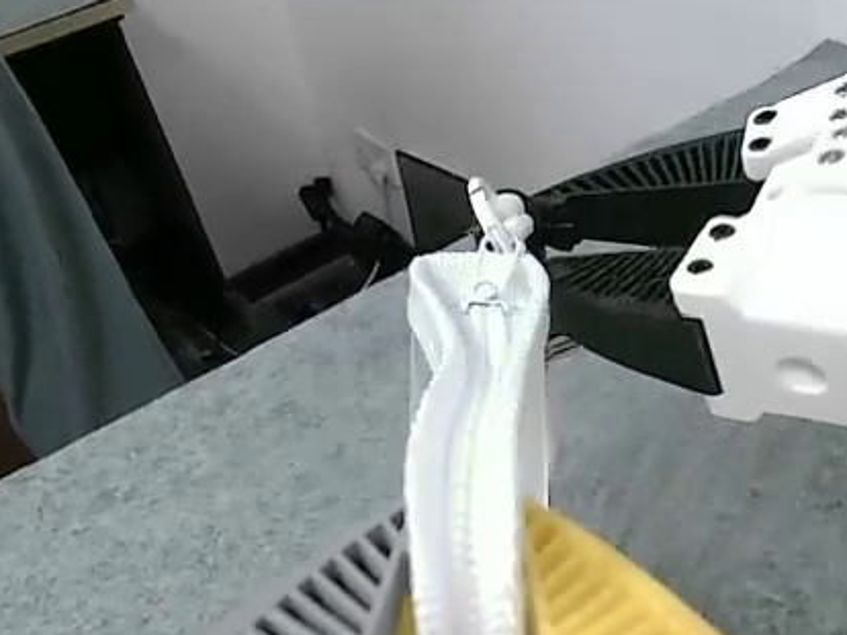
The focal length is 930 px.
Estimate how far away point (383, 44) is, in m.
1.461
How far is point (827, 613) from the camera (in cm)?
40.5
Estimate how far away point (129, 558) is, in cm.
49.9
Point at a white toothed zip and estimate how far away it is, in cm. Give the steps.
Location: (461, 533)
Opposite edges: (408, 519), (522, 519)
Apparent span = 522 - 408 = 114 px
True span ≈ 1.5 cm
Distance = focal length · true span / apparent span = 930 · 1.5 / 114 = 12.2 cm
